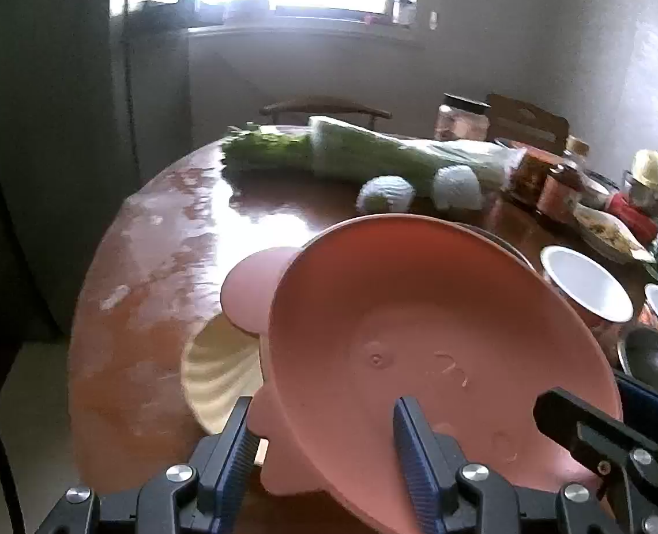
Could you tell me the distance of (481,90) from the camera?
1306 millimetres

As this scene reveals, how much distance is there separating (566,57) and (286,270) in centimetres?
169.8

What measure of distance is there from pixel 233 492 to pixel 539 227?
1.769 feet

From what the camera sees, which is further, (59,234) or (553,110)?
(553,110)

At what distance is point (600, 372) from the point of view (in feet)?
0.375

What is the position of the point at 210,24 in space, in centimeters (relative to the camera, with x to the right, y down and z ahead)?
(-38.4, -82.1, 92.7)

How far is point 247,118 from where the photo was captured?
4.292ft

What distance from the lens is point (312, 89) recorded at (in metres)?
1.279

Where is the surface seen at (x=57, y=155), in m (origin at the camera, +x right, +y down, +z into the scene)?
(-0.682, -0.311, 0.677)

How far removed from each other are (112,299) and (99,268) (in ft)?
0.188

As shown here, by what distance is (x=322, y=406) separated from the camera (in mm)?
112

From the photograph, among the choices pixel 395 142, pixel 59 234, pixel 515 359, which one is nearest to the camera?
pixel 515 359

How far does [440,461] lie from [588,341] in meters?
0.099

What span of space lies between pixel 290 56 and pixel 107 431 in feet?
4.527

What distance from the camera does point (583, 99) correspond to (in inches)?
41.63

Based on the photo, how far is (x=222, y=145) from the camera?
45.8 centimetres

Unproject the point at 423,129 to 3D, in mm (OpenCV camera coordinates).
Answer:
(397, -594, 1397)

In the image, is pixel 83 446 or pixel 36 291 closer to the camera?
pixel 83 446

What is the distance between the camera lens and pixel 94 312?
0.810 feet

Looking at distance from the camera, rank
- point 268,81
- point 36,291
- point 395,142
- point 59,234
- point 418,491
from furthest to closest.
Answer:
point 268,81 → point 36,291 → point 59,234 → point 395,142 → point 418,491

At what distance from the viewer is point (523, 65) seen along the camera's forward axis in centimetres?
122.7

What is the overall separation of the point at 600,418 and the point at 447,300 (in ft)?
0.296

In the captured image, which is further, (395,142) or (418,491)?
(395,142)
